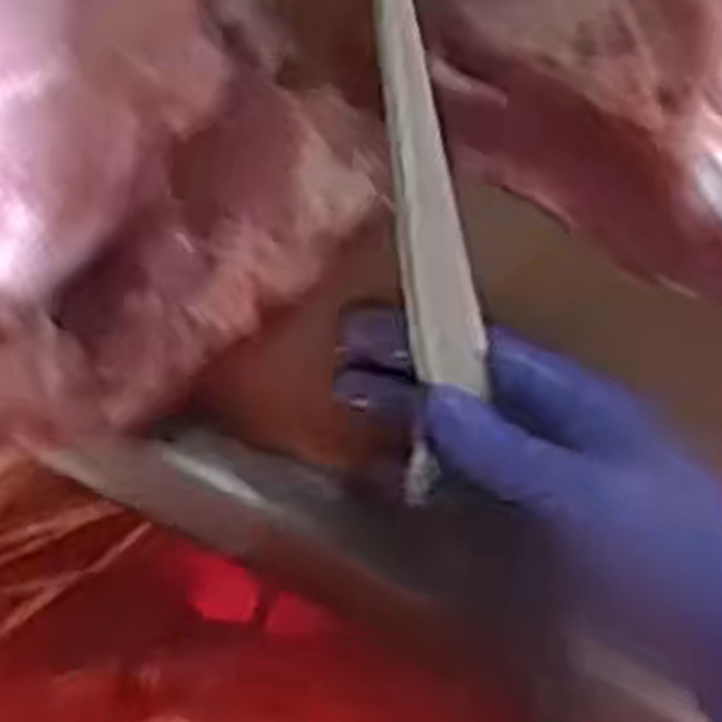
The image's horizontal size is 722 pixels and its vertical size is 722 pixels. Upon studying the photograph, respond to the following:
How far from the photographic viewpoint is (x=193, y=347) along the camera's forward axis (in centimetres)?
46.7

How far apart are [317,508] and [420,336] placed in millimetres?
110

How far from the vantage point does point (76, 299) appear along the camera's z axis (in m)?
0.451

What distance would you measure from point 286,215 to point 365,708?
0.549 ft

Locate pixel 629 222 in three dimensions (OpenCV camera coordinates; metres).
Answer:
(0.096, -0.051, 0.516)

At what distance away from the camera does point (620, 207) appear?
0.512 meters

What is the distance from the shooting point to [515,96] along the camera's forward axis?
48.8 cm

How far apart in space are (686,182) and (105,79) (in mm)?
204

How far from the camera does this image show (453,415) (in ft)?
1.515

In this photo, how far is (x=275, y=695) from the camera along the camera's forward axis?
0.462m

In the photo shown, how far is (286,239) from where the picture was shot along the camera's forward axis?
0.485 meters

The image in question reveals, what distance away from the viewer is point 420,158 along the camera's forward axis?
17.49 inches

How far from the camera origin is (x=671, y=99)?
18.38 inches

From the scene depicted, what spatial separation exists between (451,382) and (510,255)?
145 mm

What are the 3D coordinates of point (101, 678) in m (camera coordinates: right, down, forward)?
(-0.098, 0.120, 0.521)

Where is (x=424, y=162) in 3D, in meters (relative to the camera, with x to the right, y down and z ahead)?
(0.020, -0.064, 0.445)

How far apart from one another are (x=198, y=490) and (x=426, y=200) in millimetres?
158
